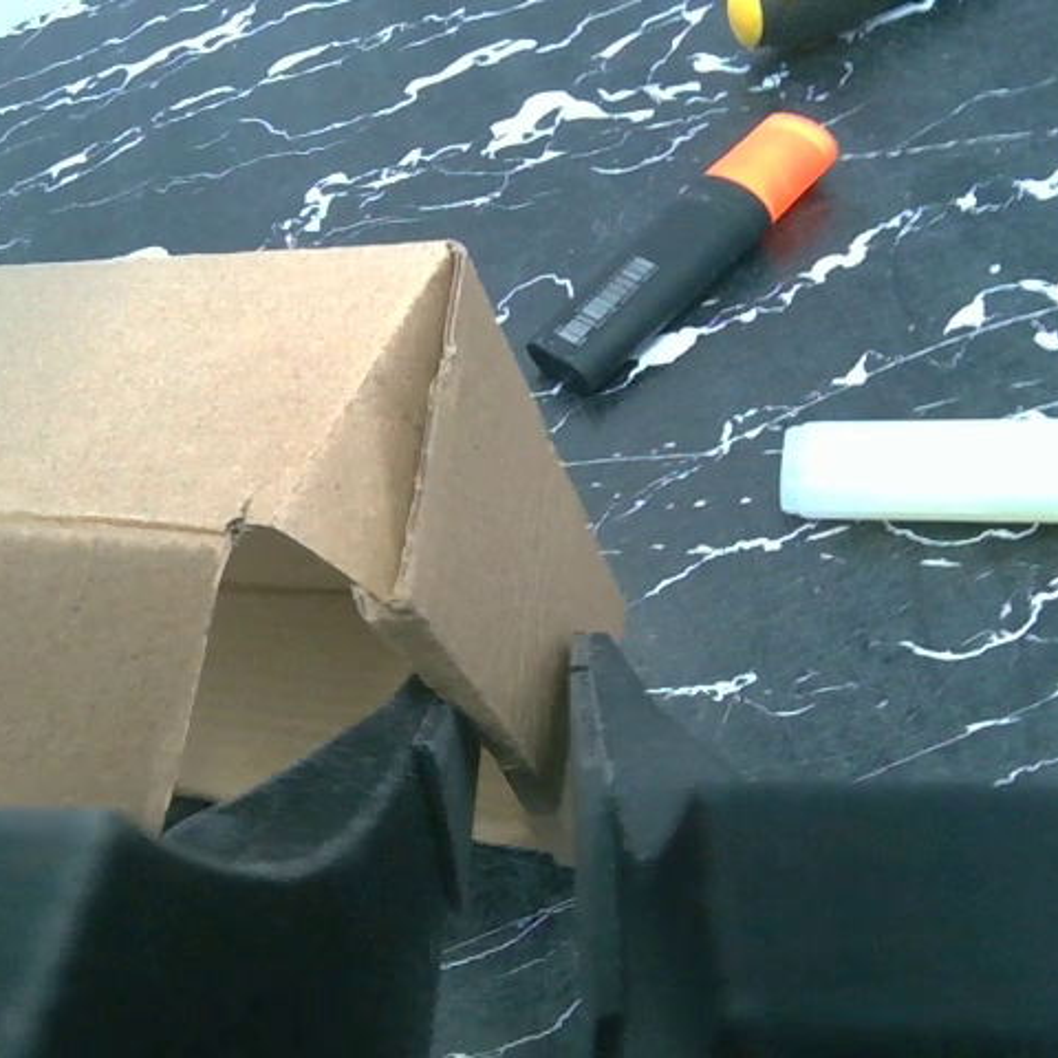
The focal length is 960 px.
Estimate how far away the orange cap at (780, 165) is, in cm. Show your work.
Real size ~ 2.3 cm
Edges: (750, 135), (806, 191)
Size in the image = sqrt((806 - 750)**2 + (191 - 135)**2) = 79 px
Distance from the camera = focal length * real size / size in the image = 960 * 2.3 / 79 = 27.9 cm
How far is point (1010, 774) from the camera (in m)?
0.175
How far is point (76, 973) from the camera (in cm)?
3.4
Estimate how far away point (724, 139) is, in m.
0.302
